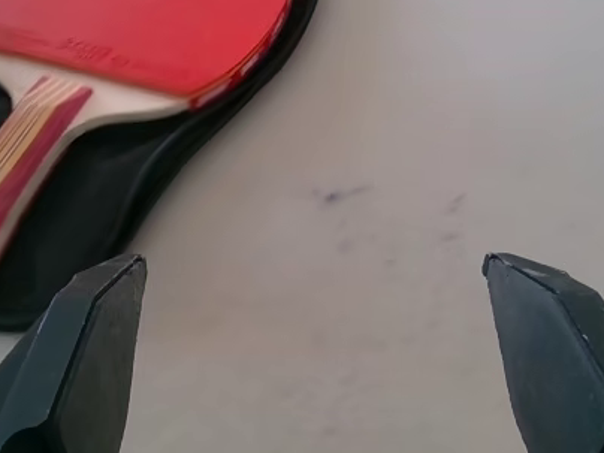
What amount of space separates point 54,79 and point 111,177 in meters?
0.056

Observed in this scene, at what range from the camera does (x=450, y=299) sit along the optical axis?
0.213 metres

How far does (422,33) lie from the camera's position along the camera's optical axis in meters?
0.287

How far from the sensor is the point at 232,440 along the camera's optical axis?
189mm

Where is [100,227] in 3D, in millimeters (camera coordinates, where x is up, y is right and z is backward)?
(-1, -77, -223)

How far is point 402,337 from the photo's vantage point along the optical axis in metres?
0.206

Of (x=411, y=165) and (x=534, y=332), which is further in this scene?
(x=411, y=165)

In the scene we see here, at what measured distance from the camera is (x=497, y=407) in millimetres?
192

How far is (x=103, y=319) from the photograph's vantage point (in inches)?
3.80

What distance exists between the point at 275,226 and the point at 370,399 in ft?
0.246

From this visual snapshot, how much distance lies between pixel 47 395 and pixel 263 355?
13.0 cm

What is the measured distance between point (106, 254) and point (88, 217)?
0.060ft

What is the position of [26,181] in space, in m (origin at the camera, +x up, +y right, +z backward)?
(0.017, -0.107, -0.223)

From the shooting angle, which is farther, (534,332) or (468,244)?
(468,244)

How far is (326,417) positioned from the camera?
0.631 ft

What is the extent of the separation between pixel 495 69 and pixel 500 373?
143 millimetres

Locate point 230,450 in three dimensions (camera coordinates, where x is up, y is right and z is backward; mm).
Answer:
(-72, -23, -187)

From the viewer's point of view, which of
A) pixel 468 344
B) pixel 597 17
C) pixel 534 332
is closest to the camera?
pixel 534 332

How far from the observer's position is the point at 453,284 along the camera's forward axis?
0.216 meters

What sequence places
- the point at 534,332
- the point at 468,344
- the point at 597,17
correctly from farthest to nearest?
the point at 597,17 > the point at 468,344 > the point at 534,332

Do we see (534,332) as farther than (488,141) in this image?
No

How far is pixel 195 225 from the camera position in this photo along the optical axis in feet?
0.758
